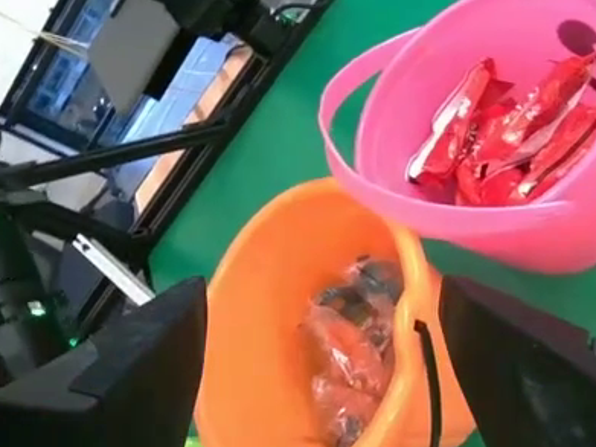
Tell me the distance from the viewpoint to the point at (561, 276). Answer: 30.2 cm
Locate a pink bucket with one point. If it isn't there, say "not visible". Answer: (581, 226)
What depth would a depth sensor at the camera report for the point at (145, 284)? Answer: 69.9 cm
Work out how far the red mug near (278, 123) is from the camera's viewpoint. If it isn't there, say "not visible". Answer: not visible
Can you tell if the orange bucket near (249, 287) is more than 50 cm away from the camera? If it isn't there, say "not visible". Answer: no
